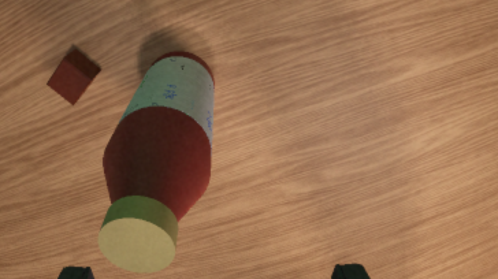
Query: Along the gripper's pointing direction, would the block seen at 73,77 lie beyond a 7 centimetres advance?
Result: Yes
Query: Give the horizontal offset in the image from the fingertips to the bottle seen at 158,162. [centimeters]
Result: The arm's lateral step to align the jaws with the bottle seen at 158,162 is 2.2 centimetres to the left.
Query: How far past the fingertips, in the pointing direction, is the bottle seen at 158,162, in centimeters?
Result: The approach-axis offset between the TCP and the bottle seen at 158,162 is 6.5 centimetres.
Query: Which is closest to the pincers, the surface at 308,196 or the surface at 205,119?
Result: Looking at the surface at 308,196 and the surface at 205,119, the one closer to the robot's fingers is the surface at 205,119.
